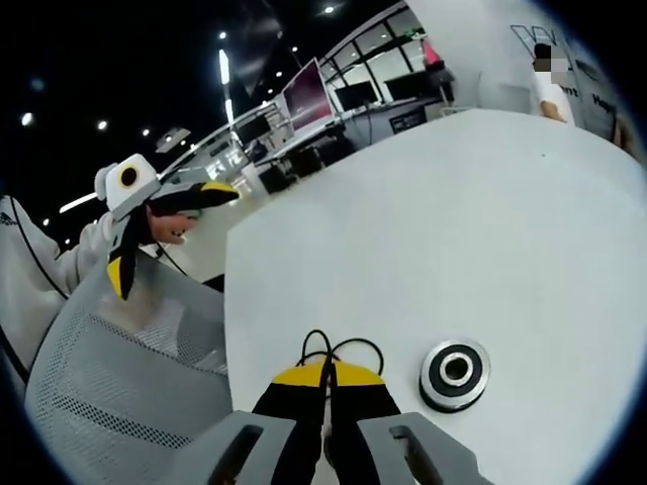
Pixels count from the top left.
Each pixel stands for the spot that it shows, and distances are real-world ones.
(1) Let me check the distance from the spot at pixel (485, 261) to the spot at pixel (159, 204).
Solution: As the crow flies, the spot at pixel (485, 261) to the spot at pixel (159, 204) is 35.8 cm.
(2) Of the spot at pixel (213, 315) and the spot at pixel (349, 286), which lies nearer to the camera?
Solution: Comparing the spot at pixel (213, 315) and the spot at pixel (349, 286), the smaller distance from the camera belongs to the spot at pixel (349, 286).
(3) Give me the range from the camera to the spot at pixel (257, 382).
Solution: The spot at pixel (257, 382) has a depth from the camera of 15.5 cm.
